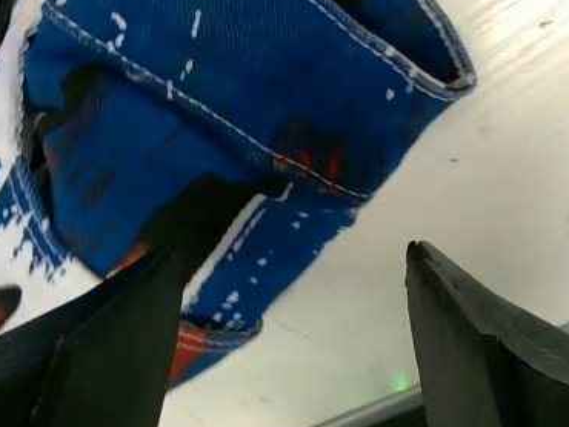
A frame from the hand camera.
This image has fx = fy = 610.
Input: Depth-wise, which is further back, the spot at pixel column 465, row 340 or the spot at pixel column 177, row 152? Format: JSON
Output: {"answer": "spot at pixel column 177, row 152"}
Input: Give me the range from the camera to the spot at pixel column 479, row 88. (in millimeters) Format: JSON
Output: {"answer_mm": 164}
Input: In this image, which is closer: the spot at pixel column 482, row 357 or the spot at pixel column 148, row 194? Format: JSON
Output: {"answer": "spot at pixel column 482, row 357"}
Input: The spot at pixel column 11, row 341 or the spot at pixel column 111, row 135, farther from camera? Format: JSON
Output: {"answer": "spot at pixel column 111, row 135"}
